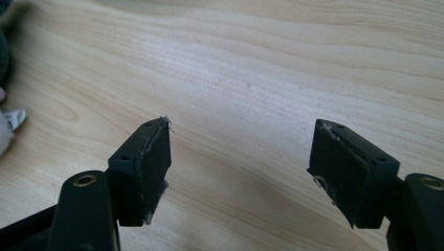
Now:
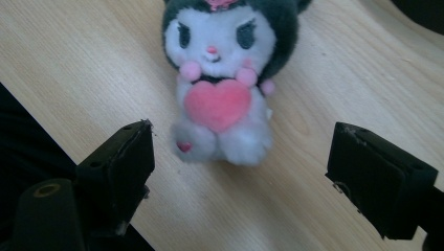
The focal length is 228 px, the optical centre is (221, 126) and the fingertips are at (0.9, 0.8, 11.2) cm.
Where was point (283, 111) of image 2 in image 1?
[43, 108]
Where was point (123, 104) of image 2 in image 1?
out of view
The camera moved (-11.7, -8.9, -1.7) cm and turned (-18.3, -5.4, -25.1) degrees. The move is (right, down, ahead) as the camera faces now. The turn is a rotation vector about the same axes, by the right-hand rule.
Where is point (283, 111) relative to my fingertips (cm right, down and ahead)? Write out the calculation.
Same point in image 1: (43, 108)
Lens distortion: small
With the camera's turn undone = (43, 108) rotated by (18.3, 5.4, 25.1) degrees = (96, -41)
Disparity in x = 96 - 283 = -187 px
Pixels from centre = 96 - 221 = -125 px
Depth = (focal length × move right - pixels from centre × move ahead) / disparity = (228 × (-11.7) - (-125) × (-1.7)) / (-187) = (-2667.6 - 212.5) / (-187) = -2880.1 / (-187) = 15.4 cm
Right of the camera = (x - centre x) × depth / focal length = (283 - 221) × 15.4 / 228 = 4.2 cm
Down from the camera = (y - centre y) × depth / focal length = (111 - 126) × 15.4 / 228 = -1.0 cm
Offset = (right, down, depth) - fingertips = (4.2, -1.0, 15.4) - (0.9, 0.8, 11.2) = (3.3, -1.8, 4.2) cm
Would closing now pinch that exact spot? no
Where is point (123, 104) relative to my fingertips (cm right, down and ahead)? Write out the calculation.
Same point in image 1: out of view, so can't triangulate
Depth by eye ≈ 15.5 cm
Right of the camera = (x - centre x) × depth / focal length = (123 - 221) × 15.5 / 228 = -6.7 cm
Down from the camera = (y - centre y) × depth / focal length = (104 - 126) × 15.5 / 228 = -1.5 cm
Offset = (right, down, depth) - fingertips = (-6.7, -1.5, 15.5) - (0.9, 0.8, 11.2) = (-7.6, -2.3, 4.3) cm
Would closing now pinch that exact spot? no
